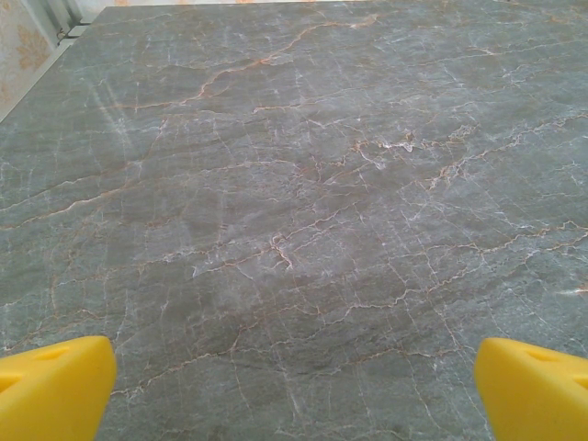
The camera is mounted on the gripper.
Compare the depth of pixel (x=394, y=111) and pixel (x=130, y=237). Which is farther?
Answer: Pixel (x=394, y=111).
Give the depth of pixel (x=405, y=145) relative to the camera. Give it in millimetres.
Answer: About 231 millimetres from the camera.
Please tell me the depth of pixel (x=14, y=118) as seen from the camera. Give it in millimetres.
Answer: Close to 278 millimetres.
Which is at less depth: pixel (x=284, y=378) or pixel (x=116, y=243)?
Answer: Pixel (x=284, y=378).
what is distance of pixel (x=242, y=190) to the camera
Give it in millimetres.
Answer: I'd estimate 217 millimetres.
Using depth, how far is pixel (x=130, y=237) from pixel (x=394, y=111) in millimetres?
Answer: Estimated: 191 millimetres.
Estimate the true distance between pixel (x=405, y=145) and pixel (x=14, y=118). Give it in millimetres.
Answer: Around 294 millimetres, point to point.
